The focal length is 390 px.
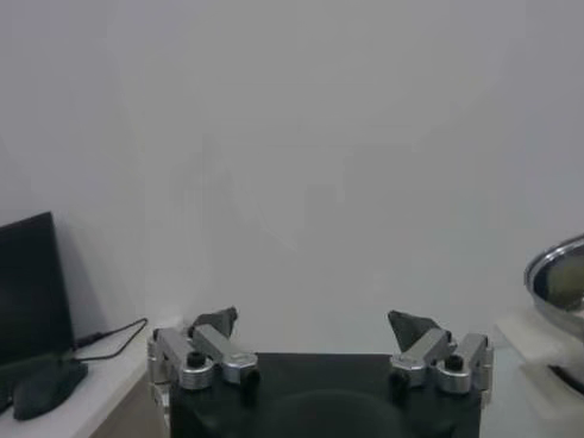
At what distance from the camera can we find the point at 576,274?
45.2 cm

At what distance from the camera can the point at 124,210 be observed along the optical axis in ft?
2.38

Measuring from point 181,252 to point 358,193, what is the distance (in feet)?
1.11

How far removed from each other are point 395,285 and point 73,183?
61.5 cm

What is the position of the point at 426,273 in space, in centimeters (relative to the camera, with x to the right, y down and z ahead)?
(22.9, 9.2, 66.2)

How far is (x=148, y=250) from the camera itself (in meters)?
0.73

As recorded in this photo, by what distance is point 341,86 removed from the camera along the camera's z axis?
2.094 feet

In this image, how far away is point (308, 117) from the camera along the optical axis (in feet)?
2.14

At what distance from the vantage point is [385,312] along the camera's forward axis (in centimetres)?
68.1

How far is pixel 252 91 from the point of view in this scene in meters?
0.66

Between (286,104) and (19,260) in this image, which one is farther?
(19,260)

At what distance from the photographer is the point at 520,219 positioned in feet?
2.06

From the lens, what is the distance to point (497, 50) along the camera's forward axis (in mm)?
598

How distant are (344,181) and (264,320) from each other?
0.952 ft

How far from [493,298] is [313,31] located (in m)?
0.53

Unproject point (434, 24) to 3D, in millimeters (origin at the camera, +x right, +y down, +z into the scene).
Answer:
(223, -304, 605)

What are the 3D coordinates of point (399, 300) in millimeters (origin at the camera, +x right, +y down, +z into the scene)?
(186, 141, 675)

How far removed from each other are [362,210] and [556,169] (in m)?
0.31

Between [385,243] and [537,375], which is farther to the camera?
[385,243]

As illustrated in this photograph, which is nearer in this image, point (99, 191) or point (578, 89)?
point (578, 89)

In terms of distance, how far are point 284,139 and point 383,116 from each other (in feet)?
0.55

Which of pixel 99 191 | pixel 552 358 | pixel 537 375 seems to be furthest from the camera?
pixel 99 191

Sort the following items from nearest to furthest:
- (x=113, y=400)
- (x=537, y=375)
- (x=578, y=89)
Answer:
(x=537, y=375) → (x=113, y=400) → (x=578, y=89)
